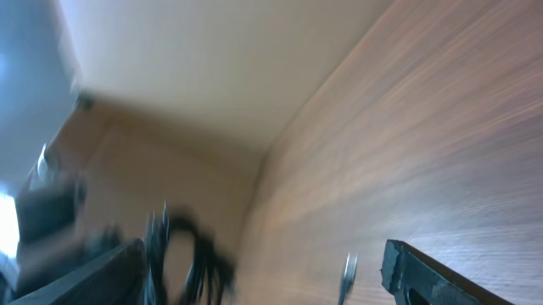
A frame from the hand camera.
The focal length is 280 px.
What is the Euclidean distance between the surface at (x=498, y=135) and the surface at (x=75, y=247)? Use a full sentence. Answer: The distance from the surface at (x=498, y=135) to the surface at (x=75, y=247) is 359 millimetres.
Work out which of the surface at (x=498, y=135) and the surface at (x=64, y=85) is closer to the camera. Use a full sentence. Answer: In the comparison between the surface at (x=498, y=135) and the surface at (x=64, y=85), the closer to the camera is the surface at (x=498, y=135).
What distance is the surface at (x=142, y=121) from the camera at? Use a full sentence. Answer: Along the camera's viewing axis, the surface at (x=142, y=121) is 1093 millimetres out.
